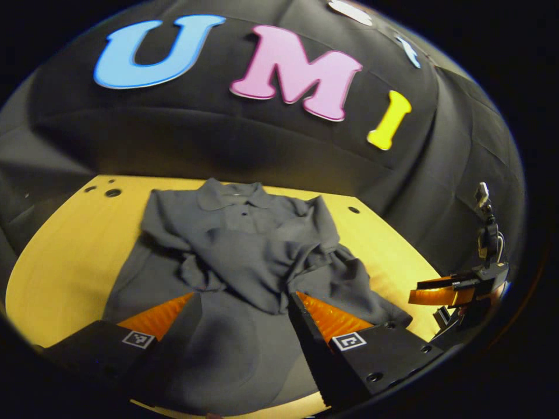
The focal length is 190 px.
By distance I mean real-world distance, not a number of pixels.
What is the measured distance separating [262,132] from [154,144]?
318 millimetres

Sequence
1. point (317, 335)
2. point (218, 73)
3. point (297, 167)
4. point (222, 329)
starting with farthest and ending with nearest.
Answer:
point (297, 167) > point (218, 73) > point (222, 329) > point (317, 335)

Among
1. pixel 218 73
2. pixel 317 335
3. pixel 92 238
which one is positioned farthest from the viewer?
pixel 218 73

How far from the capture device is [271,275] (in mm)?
266

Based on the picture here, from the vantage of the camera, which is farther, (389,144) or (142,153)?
(389,144)

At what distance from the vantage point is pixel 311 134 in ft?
1.739

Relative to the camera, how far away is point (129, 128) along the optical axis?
0.342 meters

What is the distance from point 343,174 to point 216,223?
532 millimetres

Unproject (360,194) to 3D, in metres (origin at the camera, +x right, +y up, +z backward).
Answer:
(0.384, 0.082, -0.816)

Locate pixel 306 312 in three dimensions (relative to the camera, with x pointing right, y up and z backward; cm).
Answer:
(2.0, -7.4, -10.3)

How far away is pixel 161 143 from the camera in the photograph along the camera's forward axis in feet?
1.381

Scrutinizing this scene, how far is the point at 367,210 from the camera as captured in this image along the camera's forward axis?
2.468 feet

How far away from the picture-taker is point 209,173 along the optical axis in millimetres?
560

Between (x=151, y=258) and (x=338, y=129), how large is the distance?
24.95 inches

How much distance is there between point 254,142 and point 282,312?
0.486 m

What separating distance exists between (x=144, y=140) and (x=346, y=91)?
63.5 centimetres

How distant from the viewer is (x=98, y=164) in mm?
383

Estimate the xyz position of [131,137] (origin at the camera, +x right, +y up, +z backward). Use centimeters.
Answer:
(-40.5, 24.1, -36.8)

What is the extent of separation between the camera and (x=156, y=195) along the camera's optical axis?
1.125 ft

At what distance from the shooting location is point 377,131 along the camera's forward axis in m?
0.575

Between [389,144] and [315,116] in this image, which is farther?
[389,144]

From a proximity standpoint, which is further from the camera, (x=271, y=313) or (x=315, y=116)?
(x=315, y=116)

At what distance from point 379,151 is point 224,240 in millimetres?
691
